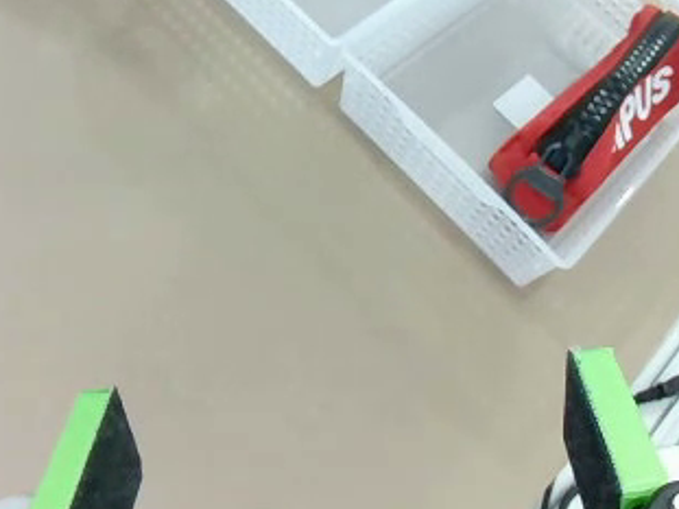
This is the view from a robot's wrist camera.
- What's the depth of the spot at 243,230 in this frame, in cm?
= 54.2
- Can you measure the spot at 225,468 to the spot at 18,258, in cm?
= 19.4
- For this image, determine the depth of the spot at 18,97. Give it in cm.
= 54.2
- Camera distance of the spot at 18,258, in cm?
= 50.0
